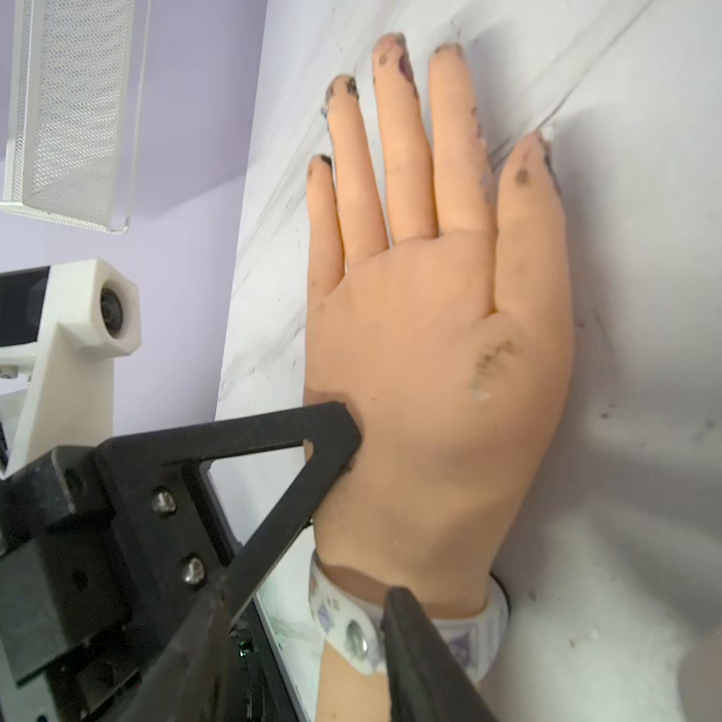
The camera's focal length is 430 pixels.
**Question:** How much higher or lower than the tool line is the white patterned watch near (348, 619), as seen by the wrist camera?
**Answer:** 23mm down

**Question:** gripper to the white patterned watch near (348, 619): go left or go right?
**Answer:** right

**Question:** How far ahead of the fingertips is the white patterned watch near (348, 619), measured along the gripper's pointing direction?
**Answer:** 15mm

